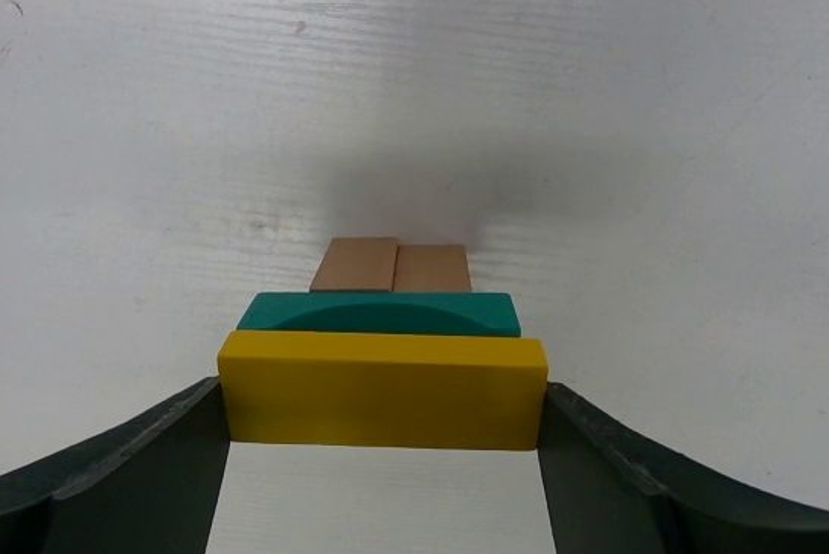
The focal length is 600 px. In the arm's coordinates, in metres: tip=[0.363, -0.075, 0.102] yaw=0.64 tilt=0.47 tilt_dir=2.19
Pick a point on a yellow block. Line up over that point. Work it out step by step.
Yellow block: at (296, 385)
Going straight down, the gripper lands at: (385, 393)
Offset right in the picture ~ -0.020 m
Offset up in the picture ~ 0.007 m
Picture right, in the arm's axes = (cos(yaw), sin(yaw)) = (cos(0.64), sin(0.64)) = (0.802, 0.597)
Picture up, in the arm's axes = (-sin(yaw), cos(yaw)) = (-0.597, 0.802)
Move = offset right * picture right + offset up * picture up = -0.020 * (0.802, 0.597) + 0.007 * (-0.597, 0.802) = (-0.020, -0.006) m
New position = tip + move = (0.363, -0.075) + (-0.020, -0.006) = (0.343, -0.081) m
Distance to move = sqrt((-0.020)**2 + (-0.006)**2) = 0.021 m
Lined up already (within 0.02 m)? 0.021 >= 0.02, so no
